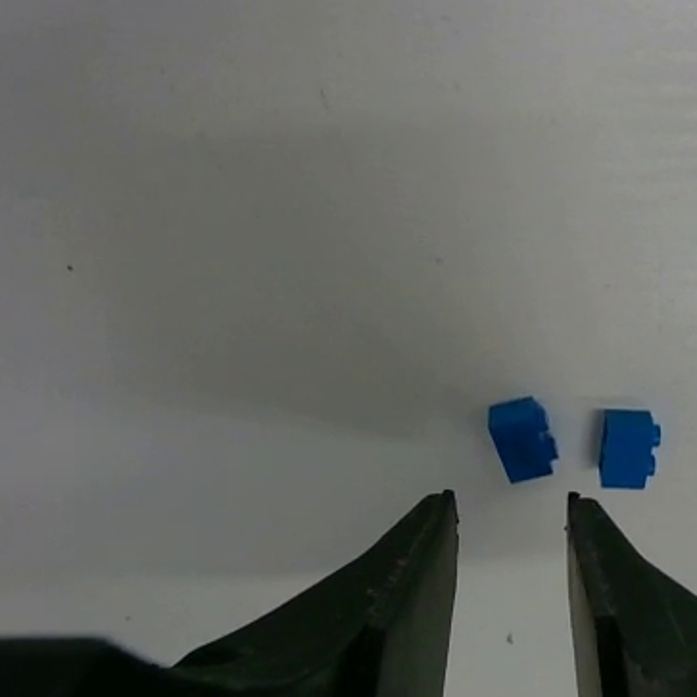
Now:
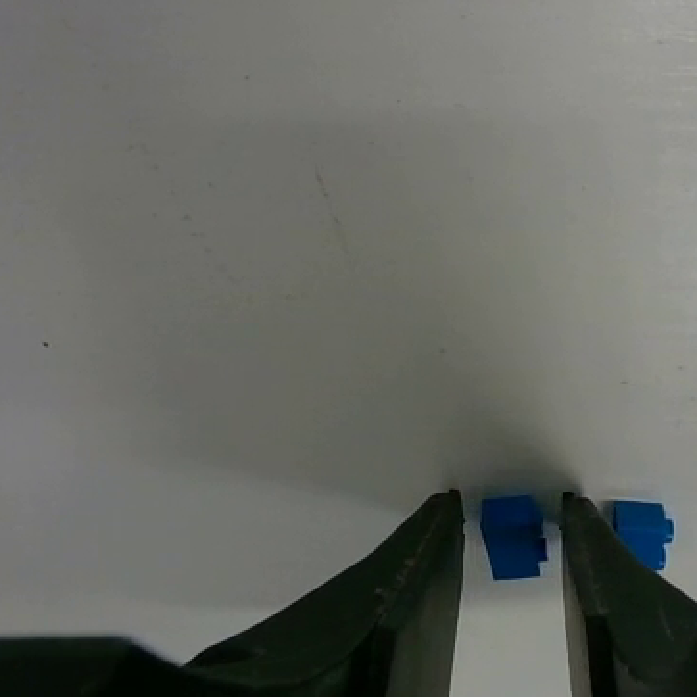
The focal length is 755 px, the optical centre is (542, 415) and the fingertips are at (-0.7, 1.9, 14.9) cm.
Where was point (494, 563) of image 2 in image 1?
[508, 465]
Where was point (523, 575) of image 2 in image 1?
[536, 474]
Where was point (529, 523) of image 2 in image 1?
[535, 422]
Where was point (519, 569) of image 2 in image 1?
[532, 469]
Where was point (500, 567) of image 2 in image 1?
[514, 468]
